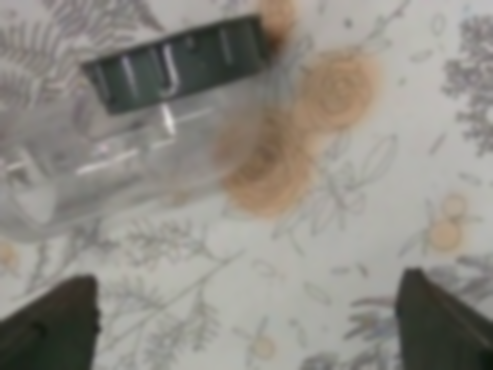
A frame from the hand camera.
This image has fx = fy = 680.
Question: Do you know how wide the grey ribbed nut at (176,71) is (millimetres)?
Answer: around 20 mm

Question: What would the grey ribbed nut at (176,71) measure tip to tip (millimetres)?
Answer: around 63 mm

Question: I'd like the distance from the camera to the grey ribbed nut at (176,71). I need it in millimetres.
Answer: around 221 mm

